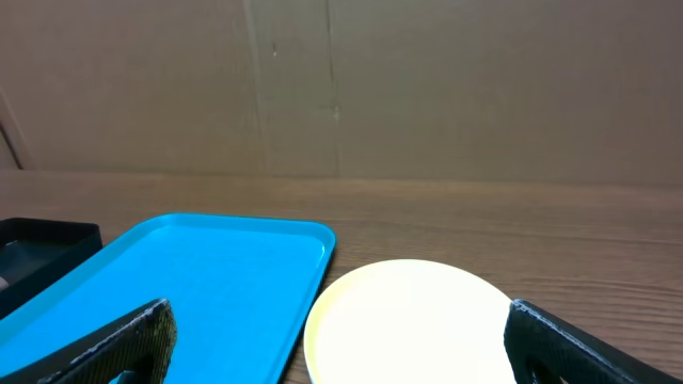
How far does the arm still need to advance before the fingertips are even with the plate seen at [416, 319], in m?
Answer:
Approx. 0.172 m
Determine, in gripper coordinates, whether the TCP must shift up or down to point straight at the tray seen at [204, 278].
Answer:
Down
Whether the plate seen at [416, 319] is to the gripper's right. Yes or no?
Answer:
Yes
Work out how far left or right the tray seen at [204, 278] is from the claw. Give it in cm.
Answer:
Left 15.8 cm
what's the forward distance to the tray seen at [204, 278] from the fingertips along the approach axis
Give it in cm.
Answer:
Approx. 25.1 cm
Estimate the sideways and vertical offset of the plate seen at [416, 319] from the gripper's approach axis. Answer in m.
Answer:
Right 0.072 m / down 0.172 m
